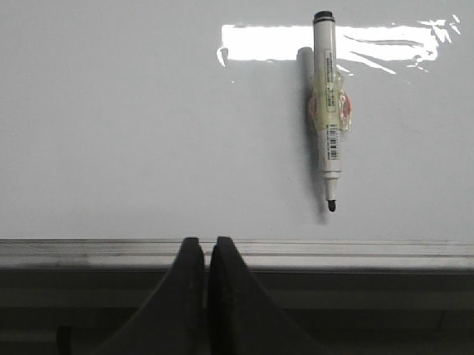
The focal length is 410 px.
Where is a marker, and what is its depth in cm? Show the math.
Location: (327, 94)
Edge pixels: (326, 11), (329, 209)
Span in pixels = sqrt((329 - 326)^2 + (209 - 11)^2) = 198 px
Physical span: about 13.3 cm
Depth = focal length * physical span / span in pixels = 410 * 13.3 / 198 = 27.5 cm
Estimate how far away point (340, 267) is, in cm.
27.2
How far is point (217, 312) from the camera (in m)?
0.09
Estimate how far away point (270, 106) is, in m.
0.30
